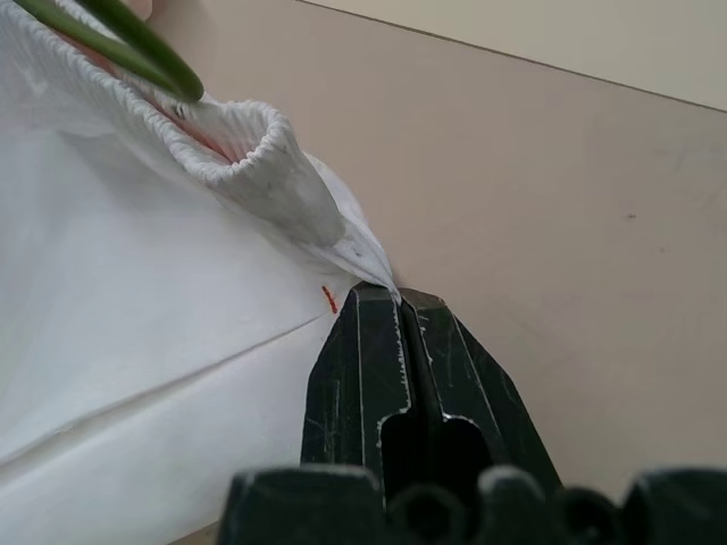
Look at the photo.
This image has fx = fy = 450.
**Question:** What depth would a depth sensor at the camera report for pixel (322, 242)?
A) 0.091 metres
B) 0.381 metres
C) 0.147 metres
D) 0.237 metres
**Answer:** A

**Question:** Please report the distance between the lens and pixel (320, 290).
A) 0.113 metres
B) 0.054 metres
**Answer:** A

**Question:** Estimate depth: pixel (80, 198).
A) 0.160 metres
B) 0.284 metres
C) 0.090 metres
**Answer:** A

